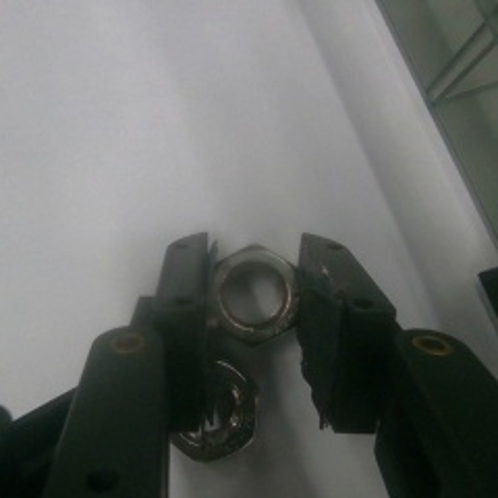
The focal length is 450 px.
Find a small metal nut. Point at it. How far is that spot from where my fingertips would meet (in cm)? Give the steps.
Where the fingertips would meet: at (244, 274), depth ≈ 11.2 cm
Small metal nut: at (254, 258), depth ≈ 9.0 cm
Forward = object depth - fingertip depth = 9.0 - 11.2 = -2.2 cm
Right of the fingertips ≈ 0.0 cm
Down from the fingertips ≈ -0.5 cm
Total distance = sqrt(forward^2 + right^2 + down^2) = sqrt((-2.2)^2 + 0.0^2 + (-0.5)^2) = 2.3 cm
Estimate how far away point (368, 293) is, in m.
0.074
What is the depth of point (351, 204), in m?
0.116
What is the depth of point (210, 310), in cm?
9.0
